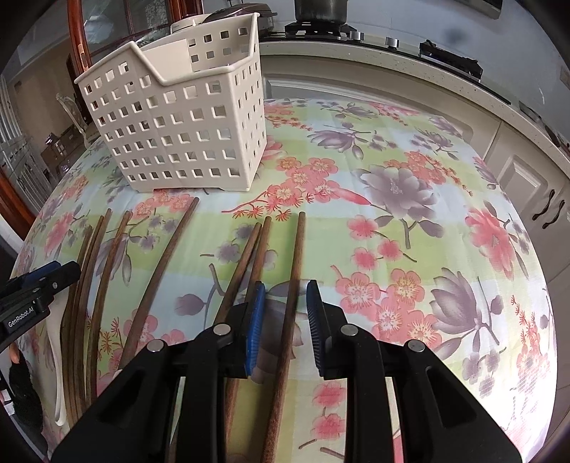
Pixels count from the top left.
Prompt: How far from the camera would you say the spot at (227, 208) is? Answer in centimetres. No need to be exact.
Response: 18 cm

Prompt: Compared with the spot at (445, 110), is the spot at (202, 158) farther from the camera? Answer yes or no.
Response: no

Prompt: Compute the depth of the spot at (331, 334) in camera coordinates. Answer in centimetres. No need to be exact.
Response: 8 cm

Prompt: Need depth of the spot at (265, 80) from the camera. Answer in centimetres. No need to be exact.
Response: 55 cm

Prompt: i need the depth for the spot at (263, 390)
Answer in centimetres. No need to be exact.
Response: 10 cm

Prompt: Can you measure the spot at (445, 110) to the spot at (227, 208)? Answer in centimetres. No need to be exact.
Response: 53 cm

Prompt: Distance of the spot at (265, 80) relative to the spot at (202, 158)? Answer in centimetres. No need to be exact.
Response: 57 cm

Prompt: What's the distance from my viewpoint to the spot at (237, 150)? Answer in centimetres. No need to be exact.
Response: 15 cm

